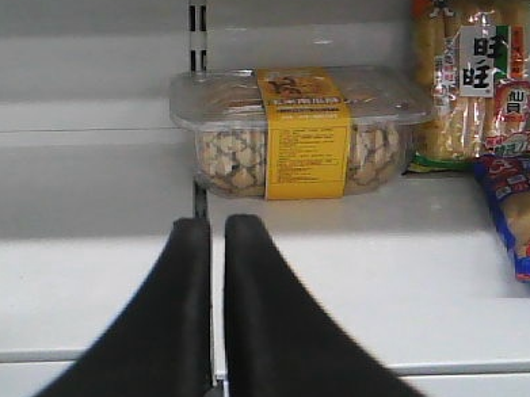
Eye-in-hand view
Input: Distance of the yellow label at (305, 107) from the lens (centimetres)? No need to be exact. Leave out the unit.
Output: 59
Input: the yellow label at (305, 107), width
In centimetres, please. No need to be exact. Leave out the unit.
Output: 7
